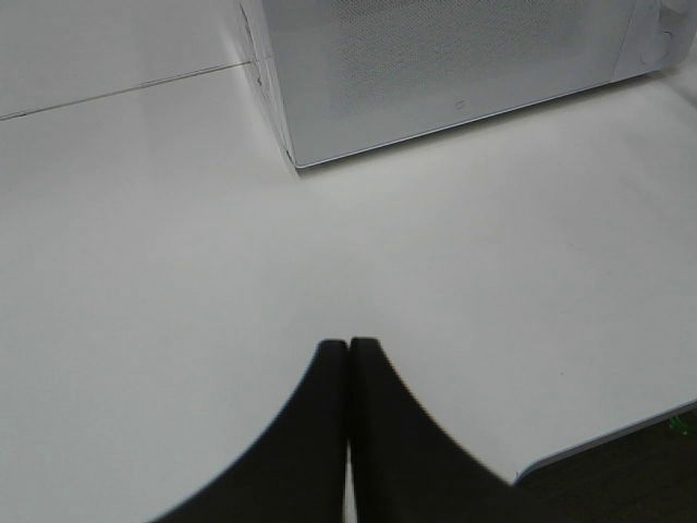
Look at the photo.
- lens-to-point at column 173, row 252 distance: 0.496 m
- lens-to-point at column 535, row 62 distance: 0.537 m
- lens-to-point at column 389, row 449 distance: 0.075 m
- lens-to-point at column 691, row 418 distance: 0.397 m
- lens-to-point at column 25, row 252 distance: 0.512 m
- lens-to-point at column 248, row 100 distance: 0.653 m
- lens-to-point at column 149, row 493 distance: 0.353 m
